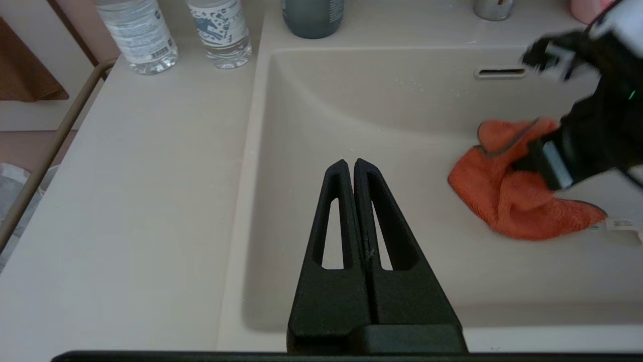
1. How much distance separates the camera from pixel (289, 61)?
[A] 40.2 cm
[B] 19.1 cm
[A]
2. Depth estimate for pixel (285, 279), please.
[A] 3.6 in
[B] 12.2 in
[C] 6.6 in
[B]
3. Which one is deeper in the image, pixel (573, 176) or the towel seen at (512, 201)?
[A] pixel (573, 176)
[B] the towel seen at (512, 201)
[B]
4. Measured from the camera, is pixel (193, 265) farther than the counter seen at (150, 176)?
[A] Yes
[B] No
[B]
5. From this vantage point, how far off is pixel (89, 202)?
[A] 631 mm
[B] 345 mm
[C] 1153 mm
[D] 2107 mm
[B]
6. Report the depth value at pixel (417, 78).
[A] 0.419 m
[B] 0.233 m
[A]
